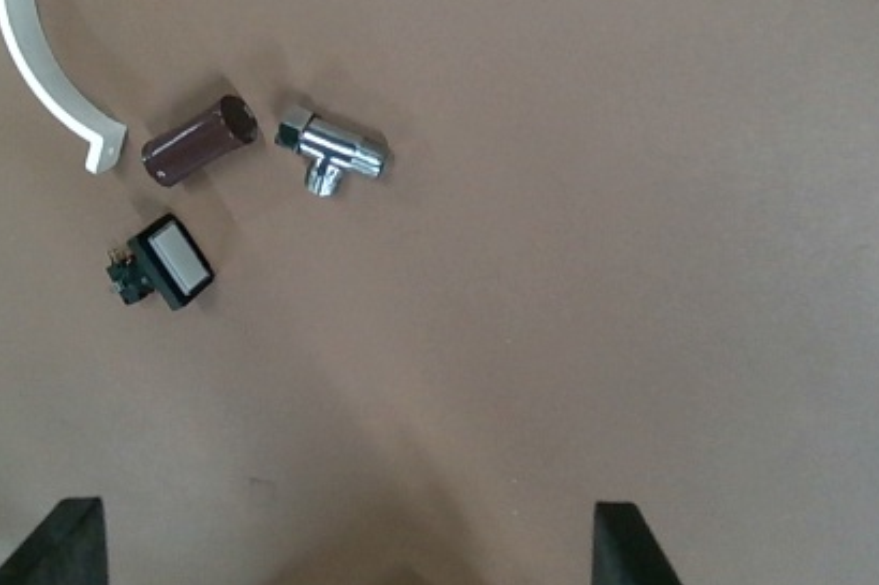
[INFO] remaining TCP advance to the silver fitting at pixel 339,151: 27.9 cm
